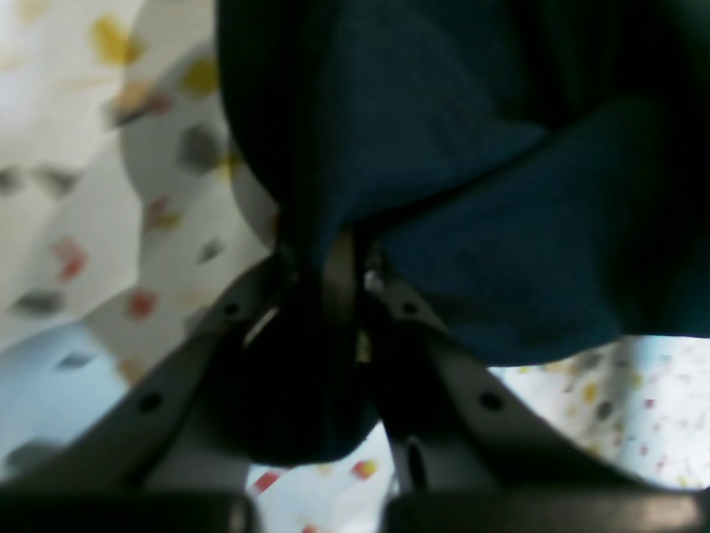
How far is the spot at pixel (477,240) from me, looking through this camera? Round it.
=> About 0.17 m
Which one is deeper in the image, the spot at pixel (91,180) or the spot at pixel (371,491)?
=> The spot at pixel (371,491)
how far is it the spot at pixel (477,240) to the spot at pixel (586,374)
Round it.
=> About 0.15 m
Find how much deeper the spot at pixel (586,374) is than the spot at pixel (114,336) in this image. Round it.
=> About 0.14 m
